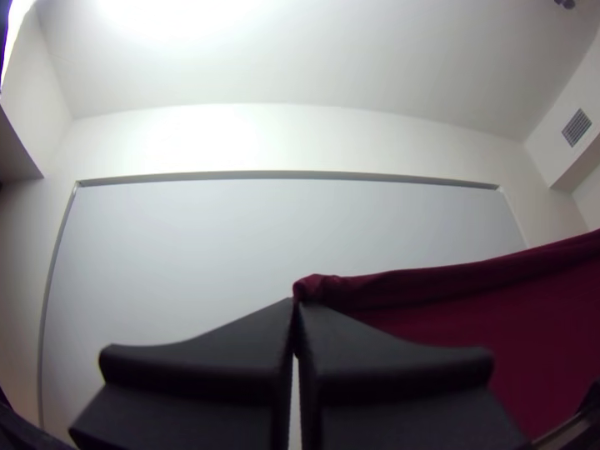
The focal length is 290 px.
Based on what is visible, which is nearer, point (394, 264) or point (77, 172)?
point (394, 264)

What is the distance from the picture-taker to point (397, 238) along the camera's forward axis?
0.88m

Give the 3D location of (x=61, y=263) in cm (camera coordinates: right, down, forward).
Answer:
(-82.7, 13.0, 73.7)

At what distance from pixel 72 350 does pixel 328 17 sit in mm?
1426

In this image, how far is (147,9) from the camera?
2.472 ft

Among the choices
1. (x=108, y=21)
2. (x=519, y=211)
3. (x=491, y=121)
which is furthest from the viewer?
(x=491, y=121)

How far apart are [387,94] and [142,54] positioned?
3.532 feet

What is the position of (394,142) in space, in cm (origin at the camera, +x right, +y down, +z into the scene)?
(39.4, -34.3, 112.1)

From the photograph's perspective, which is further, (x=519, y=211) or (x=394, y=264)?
(x=519, y=211)

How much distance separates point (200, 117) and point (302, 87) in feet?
1.50

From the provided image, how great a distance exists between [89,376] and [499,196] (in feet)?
5.38

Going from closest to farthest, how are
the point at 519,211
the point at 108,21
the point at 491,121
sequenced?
the point at 108,21, the point at 519,211, the point at 491,121

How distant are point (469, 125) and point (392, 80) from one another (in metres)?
0.52

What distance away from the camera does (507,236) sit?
924 mm

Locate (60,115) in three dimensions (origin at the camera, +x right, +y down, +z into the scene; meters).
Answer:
(-1.197, -0.561, 0.988)

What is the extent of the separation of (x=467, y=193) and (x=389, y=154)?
35.7cm

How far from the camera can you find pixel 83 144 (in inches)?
40.52

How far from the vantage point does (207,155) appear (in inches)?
39.31

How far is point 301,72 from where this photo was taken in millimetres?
1070

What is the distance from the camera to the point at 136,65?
0.95 meters

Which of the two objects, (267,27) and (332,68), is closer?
(267,27)

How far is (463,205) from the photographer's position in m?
0.98

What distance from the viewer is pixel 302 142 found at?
106.4 cm
